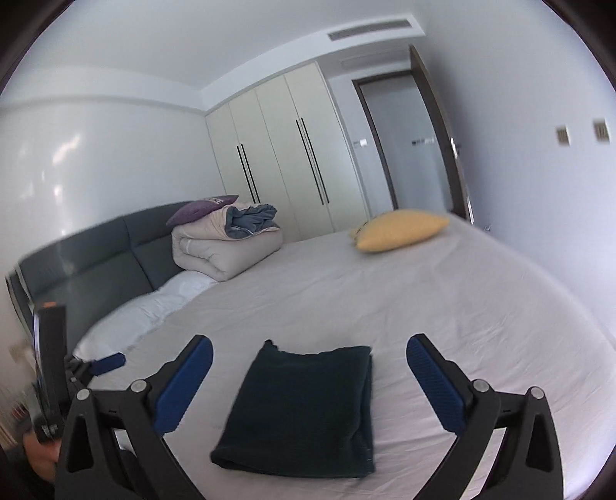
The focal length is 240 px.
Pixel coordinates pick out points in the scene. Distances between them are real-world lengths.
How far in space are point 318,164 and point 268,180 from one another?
631mm

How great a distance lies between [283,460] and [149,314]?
113.3 centimetres

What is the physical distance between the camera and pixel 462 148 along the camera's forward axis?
2042 mm

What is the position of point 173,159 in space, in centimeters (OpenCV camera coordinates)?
(-151.4, -119.0, 209.6)

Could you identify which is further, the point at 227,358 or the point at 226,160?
the point at 226,160

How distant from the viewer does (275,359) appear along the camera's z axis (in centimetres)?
43.8

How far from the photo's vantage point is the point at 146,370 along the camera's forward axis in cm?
57.8

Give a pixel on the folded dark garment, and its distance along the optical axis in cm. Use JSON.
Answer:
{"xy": [304, 408], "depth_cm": 30.2}

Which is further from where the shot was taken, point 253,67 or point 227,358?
point 253,67

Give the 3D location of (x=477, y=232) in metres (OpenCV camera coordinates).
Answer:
(0.705, -0.144, 0.812)

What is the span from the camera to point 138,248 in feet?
4.623

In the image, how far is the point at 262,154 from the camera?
2.593 m

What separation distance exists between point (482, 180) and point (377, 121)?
2.544 m

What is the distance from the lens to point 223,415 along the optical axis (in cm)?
36.3

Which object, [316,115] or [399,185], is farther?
[399,185]

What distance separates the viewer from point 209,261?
1430mm

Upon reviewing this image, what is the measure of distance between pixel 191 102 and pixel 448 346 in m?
3.485

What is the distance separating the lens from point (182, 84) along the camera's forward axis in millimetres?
2067
